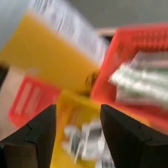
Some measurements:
gripper move toward the red basket at (133, 51): 3.7 inches to the right, 0.8 inches up, 5.6 inches forward
the packets at (156, 81) left or right of hand: Right
end effector approach offset of the packets at (156, 81): 3.0 inches
